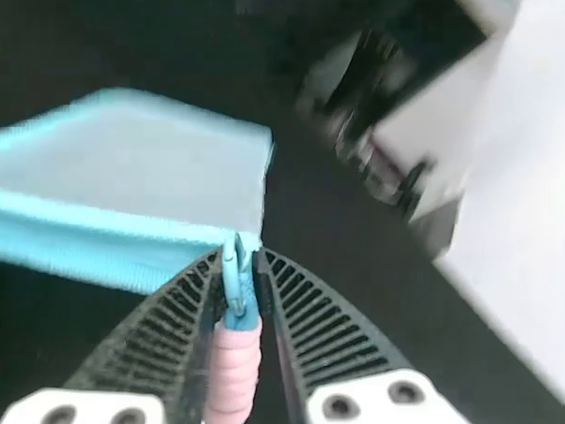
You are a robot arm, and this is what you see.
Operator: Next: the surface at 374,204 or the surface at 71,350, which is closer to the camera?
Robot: surface at 71,350
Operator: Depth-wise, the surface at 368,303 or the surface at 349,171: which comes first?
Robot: surface at 368,303
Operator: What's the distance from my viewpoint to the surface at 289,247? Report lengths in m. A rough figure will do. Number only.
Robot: 0.37
